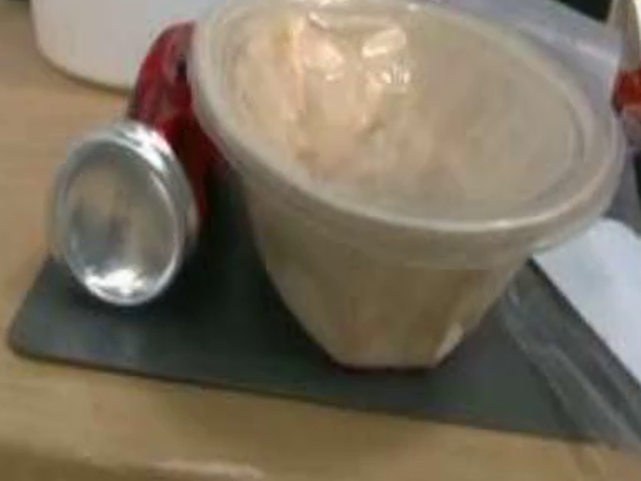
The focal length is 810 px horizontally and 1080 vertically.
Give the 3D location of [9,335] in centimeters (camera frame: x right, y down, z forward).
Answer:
(-10.2, 2.4, 26.0)

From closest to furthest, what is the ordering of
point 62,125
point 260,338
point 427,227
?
point 427,227, point 260,338, point 62,125

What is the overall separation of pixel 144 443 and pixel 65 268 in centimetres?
6.3

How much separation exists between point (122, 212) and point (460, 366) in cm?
11.9

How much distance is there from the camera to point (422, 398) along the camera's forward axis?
0.880 ft

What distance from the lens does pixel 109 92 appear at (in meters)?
0.467

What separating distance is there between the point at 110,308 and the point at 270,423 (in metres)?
0.069

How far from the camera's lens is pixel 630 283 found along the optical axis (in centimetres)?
33.4

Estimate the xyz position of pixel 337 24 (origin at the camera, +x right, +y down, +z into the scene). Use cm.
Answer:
(0.8, -7.6, 38.2)

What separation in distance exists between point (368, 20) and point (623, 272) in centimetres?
13.8

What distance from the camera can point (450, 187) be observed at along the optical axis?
1.065 ft

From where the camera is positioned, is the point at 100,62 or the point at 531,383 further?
the point at 100,62

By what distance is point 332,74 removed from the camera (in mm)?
373

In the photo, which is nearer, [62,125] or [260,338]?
[260,338]

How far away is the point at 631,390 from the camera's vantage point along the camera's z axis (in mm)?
284

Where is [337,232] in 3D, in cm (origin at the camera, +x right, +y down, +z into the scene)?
(0.4, -0.2, 21.3)

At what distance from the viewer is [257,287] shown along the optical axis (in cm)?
30.6

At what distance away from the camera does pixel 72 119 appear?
42.6 centimetres

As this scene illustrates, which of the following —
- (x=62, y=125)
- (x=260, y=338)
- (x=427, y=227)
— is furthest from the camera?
(x=62, y=125)

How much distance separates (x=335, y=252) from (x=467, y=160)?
10.6cm

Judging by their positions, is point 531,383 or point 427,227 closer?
point 427,227

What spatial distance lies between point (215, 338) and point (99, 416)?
5.1 cm

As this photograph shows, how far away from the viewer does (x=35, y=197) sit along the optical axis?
1.140 feet
